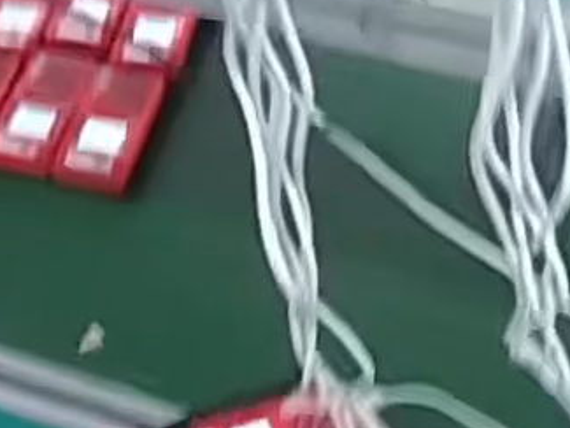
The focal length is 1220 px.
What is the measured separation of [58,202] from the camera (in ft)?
3.440

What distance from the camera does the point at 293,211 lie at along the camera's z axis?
45.2 centimetres

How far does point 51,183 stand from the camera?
3.394ft

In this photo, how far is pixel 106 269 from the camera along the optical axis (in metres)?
1.084

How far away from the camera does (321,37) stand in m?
0.499

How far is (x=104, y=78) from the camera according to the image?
104.9 cm

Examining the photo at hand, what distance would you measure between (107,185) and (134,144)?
4.1 centimetres

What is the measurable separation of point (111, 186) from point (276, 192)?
1.921 feet

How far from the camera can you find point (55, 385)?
1.154 meters

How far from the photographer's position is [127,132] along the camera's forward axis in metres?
1.017

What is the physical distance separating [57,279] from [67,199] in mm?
108

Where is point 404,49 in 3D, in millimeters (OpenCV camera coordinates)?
(49, -67, 503)

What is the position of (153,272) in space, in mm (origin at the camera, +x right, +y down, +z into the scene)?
(-116, 52, 1068)

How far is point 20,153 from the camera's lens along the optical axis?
102.4cm

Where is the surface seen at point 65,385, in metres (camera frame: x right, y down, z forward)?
(-0.210, 0.163, 1.158)
